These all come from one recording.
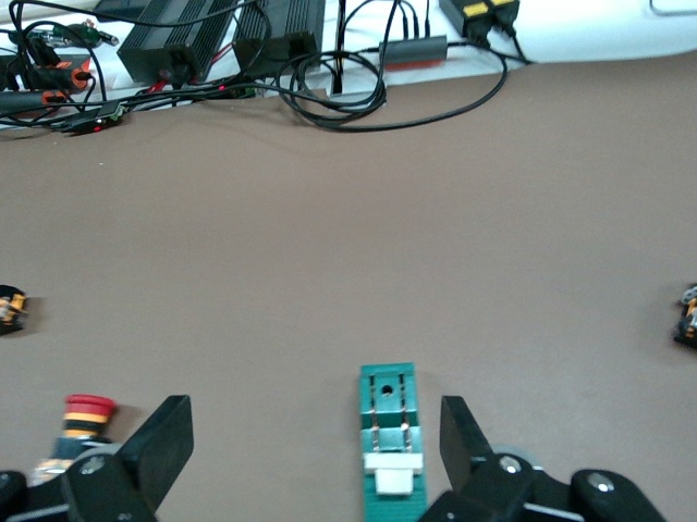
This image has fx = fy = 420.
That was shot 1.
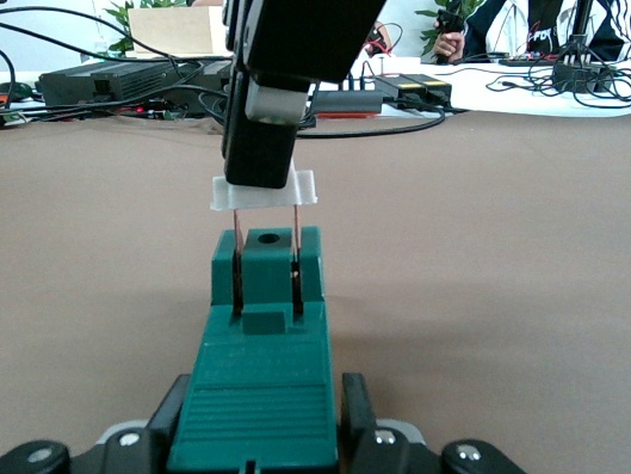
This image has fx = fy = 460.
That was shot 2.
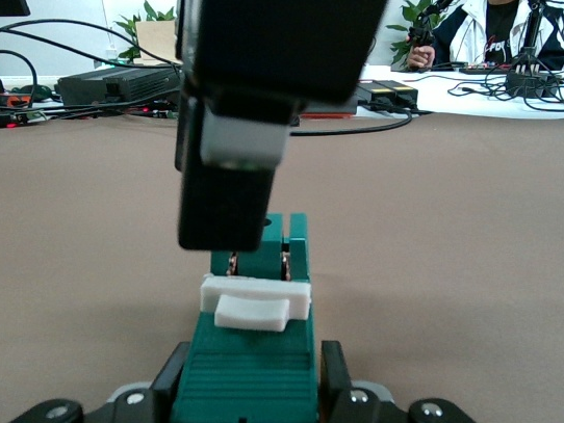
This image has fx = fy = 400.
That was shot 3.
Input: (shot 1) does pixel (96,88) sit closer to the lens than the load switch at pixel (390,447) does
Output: No
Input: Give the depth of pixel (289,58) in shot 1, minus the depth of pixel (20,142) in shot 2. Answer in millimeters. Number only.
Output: 78
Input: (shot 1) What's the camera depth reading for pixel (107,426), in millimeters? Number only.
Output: 365
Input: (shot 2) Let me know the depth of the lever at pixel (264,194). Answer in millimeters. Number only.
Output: 173
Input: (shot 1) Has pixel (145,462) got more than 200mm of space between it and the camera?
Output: No
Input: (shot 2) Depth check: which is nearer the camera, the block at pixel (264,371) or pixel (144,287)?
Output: block at pixel (264,371)
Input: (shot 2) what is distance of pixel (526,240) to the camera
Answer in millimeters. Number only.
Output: 285
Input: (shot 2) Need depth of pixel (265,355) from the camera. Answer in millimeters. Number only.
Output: 146
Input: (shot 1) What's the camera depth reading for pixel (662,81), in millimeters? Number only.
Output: 508
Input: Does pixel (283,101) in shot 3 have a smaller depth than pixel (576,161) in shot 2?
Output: Yes
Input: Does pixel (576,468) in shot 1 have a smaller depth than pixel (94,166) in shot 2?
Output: Yes
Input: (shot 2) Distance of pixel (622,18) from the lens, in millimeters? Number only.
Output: 1598
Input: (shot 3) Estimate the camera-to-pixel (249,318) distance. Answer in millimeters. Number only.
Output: 131
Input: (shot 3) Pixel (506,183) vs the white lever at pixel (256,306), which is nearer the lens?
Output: white lever at pixel (256,306)
